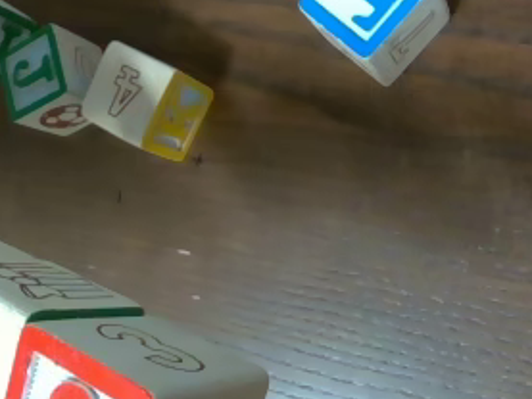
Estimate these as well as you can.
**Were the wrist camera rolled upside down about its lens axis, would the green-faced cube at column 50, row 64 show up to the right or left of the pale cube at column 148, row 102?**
Right

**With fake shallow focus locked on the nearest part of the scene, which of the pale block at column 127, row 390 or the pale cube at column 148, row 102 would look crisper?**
The pale block

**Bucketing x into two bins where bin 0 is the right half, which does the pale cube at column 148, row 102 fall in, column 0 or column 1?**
Column 1

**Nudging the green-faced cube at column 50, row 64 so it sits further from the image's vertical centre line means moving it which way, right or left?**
Left

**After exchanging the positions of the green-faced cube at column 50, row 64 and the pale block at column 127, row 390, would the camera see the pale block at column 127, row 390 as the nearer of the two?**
No

